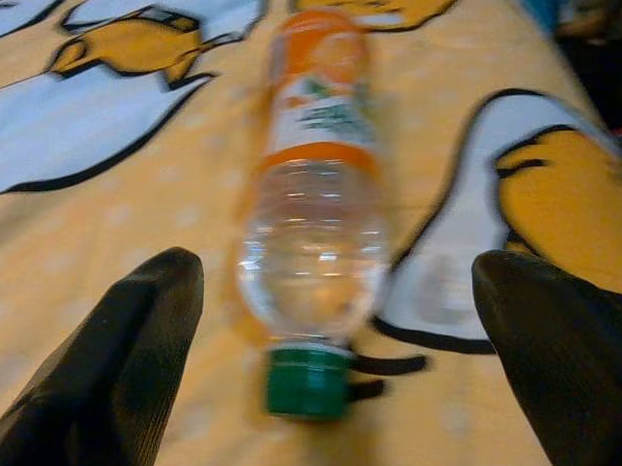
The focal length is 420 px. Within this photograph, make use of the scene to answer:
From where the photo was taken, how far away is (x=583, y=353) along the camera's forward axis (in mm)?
67

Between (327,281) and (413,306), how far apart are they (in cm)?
3.5

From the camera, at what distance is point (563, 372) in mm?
72

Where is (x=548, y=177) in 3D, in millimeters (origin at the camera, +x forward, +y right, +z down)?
(207, 116, -27)

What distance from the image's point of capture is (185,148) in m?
0.22

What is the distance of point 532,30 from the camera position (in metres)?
0.33

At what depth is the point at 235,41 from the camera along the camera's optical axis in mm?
285

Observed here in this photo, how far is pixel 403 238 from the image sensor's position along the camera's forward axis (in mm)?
180

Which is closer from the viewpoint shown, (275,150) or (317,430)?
(317,430)

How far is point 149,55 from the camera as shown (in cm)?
27.4

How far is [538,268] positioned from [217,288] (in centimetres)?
12.1

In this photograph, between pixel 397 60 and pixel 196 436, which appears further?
pixel 397 60

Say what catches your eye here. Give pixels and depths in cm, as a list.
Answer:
- green cap (306, 382): 13.7 cm

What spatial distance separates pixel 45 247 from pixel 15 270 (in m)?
0.01

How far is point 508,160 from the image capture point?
21.1 centimetres

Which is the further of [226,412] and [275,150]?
[275,150]

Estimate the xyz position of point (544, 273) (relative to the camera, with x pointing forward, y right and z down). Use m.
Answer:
(0.082, 0.046, 0.008)

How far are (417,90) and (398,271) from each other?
0.13m
